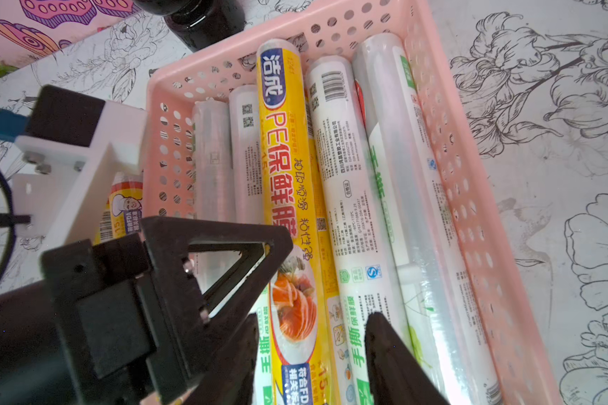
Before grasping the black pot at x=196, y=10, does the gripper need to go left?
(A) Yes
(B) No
A
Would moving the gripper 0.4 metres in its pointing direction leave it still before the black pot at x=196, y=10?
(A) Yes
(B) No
B
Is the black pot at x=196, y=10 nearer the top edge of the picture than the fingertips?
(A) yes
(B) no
A
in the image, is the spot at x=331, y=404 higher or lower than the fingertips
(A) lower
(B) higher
A
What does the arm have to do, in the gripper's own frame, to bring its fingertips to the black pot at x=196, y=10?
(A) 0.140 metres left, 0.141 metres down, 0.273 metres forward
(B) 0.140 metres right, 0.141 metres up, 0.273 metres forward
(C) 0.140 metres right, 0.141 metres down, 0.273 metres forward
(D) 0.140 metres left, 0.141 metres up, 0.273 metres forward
D
